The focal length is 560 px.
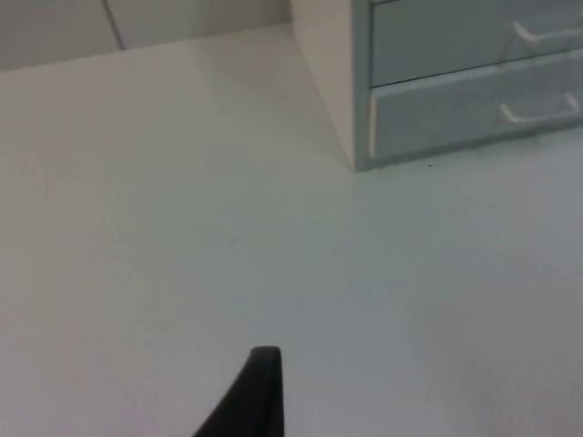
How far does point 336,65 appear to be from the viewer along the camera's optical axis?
0.519 meters

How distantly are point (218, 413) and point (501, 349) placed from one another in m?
0.382

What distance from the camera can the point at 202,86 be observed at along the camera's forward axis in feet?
2.187

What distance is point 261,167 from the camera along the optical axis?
22.43 inches

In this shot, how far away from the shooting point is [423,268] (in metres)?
0.477

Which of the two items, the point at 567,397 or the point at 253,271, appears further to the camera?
the point at 253,271

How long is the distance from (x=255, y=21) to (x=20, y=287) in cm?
44.2

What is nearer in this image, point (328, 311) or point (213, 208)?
point (328, 311)

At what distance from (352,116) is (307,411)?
25.8 centimetres

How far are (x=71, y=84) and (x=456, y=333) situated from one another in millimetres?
535

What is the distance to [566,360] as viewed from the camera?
1.366 feet

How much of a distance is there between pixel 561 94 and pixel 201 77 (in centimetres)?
39.6

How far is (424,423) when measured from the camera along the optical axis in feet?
1.288

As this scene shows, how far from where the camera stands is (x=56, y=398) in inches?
16.64

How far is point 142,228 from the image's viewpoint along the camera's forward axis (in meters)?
0.527

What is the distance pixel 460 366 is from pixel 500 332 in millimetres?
45

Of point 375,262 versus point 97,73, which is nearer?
point 375,262

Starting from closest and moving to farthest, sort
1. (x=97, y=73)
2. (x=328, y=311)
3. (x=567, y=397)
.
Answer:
(x=567, y=397) < (x=328, y=311) < (x=97, y=73)

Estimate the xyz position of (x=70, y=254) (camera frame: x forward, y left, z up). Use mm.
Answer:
(513, 204, -24)

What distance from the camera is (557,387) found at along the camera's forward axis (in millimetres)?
404

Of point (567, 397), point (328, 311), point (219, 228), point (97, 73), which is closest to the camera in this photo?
point (567, 397)

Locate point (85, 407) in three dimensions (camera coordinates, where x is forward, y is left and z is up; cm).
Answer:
(41.6, 15.5, -13.2)

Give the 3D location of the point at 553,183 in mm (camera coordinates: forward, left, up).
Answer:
(530, -243, 42)
